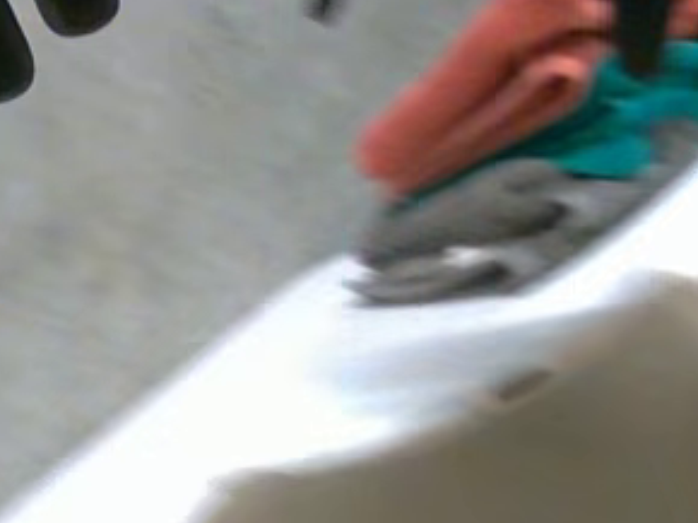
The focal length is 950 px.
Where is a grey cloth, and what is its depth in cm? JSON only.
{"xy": [499, 230], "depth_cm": 58.3}
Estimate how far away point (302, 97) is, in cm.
105.6
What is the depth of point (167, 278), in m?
0.876
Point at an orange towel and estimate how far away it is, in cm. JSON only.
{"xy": [521, 66], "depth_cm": 57.9}
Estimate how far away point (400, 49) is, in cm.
120.6
